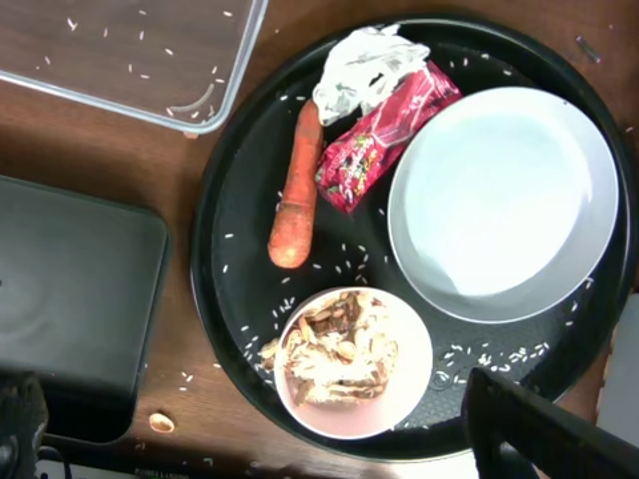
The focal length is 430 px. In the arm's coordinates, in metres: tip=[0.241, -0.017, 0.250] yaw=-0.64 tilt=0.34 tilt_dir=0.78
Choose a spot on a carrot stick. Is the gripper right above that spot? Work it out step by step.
Carrot stick: pixel (290, 237)
Spot straight below the gripper: (239, 242)
Offset right in the image ≈ 0.038 m
Offset up in the image ≈ 0.007 m
Image right, in the arm's axes = (cos(yaw), sin(yaw)) = (cos(-0.64), sin(-0.64)) = (0.802, -0.597)
Image up, in the arm's axes = (-sin(yaw), cos(yaw)) = (0.597, 0.802)
Move = offset right × image right + offset up × image up = 0.038 × (0.802, -0.597) + 0.007 × (0.597, 0.802) = (0.035, -0.017) m
Target = tip + move = (0.241, -0.017) + (0.035, -0.017) = (0.276, -0.034) m
Length of the move = √(0.035² + (-0.017)²) = 0.039 m
Lined up (within 0.02 m)? 0.039 ≥ 0.02, so no
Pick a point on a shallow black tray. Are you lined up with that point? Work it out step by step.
Shallow black tray: pixel (0, 270)
Spot straight below the gripper: (239, 242)
Offset right in the image ≈ -0.193 m
Offset up in the image ≈ -0.024 m
Image right, in the arm's axes = (cos(yaw), sin(yaw)) = (cos(-0.64), sin(-0.64)) = (0.802, -0.597)
Image up, in the arm's axes = (-sin(yaw), cos(yaw)) = (0.597, 0.802)
Move = offset right × image right + offset up × image up = -0.193 × (0.802, -0.597) + (-0.024) × (0.597, 0.802) = (-0.169, 0.096) m
Target = tip + move = (0.241, -0.017) + (-0.169, 0.096) = (0.072, 0.079) m
Length of the move = √((-0.169)² + 0.096²) = 0.194 m
Lined up (within 0.02 m)? 0.194 ≥ 0.02, so no
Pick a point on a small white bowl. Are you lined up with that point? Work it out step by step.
Small white bowl: pixel (358, 421)
Spot straight below the gripper: (239, 242)
Offset right in the image ≈ 0.096 m
Offset up in the image ≈ -0.138 m
Image right, in the arm's axes = (cos(yaw), sin(yaw)) = (cos(-0.64), sin(-0.64)) = (0.802, -0.597)
Image up, in the arm's axes = (-sin(yaw), cos(yaw)) = (0.597, 0.802)
Move = offset right × image right + offset up × image up = 0.096 × (0.802, -0.597) + (-0.138) × (0.597, 0.802) = (-0.005, -0.168) m
Target = tip + move = (0.241, -0.017) + (-0.005, -0.168) = (0.236, -0.185) m
Length of the move = √((-0.005)² + (-0.168)²) = 0.168 m
Lined up (within 0.02 m)? 0.168 ≥ 0.02, so no
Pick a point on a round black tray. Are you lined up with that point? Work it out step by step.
Round black tray: pixel (486, 55)
Spot straight below the gripper: (239, 242)
Offset right in the image ≈ 0.194 m
Offset up in the image ≈ 0.150 m
Image right, in the arm's axes = (cos(yaw), sin(yaw)) = (cos(-0.64), sin(-0.64)) = (0.802, -0.597)
Image up, in the arm's axes = (-sin(yaw), cos(yaw)) = (0.597, 0.802)
Move = offset right × image right + offset up × image up = 0.194 × (0.802, -0.597) + 0.150 × (0.597, 0.802) = (0.245, 0.004) m
Target = tip + move = (0.241, -0.017) + (0.245, 0.004) = (0.486, -0.013) m
Length of the move = √(0.245² + 0.004²) = 0.245 m
Lined up (within 0.02 m)? 0.245 ≥ 0.02, so no
